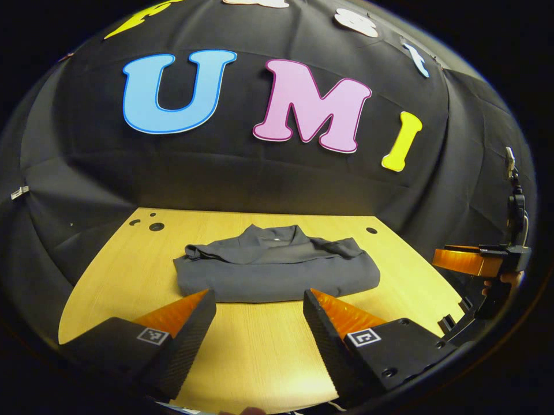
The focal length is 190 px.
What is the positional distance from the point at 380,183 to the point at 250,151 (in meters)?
0.556

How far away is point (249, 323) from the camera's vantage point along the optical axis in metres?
0.282

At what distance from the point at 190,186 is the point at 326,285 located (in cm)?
53.4

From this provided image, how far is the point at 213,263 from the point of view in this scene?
0.392 metres

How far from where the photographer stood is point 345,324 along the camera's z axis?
0.285 ft

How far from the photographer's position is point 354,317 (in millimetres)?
94

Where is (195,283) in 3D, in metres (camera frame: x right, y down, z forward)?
(-0.158, 0.170, 0.308)

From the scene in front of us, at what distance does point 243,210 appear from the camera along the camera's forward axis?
68.1 cm

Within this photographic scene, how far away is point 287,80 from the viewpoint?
1.322 ft

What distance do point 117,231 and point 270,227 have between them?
53.7cm

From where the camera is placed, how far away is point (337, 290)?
0.365 meters

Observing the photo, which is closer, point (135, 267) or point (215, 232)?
point (135, 267)

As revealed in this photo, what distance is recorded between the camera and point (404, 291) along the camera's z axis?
0.393m

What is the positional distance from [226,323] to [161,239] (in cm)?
35.1

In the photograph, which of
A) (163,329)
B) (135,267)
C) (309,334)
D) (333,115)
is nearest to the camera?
(163,329)

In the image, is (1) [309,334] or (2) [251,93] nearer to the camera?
(1) [309,334]

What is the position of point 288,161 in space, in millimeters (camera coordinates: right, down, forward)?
(38, -167, 576)
